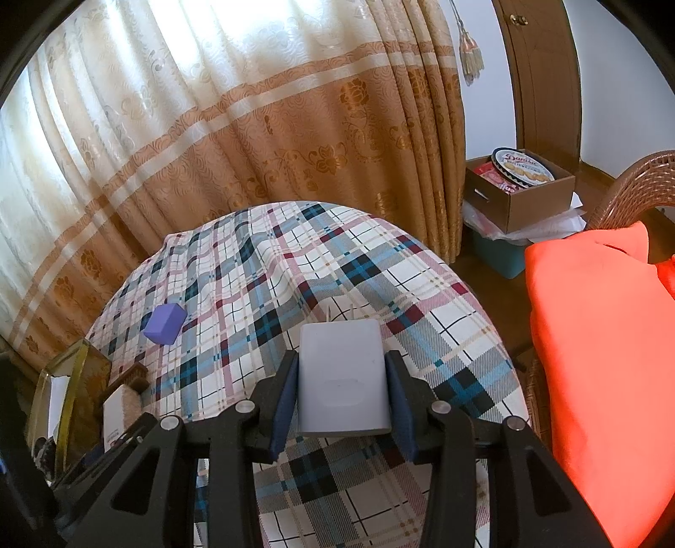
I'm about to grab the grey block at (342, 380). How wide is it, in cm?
3.7 cm
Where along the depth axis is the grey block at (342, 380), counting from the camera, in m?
0.103 m
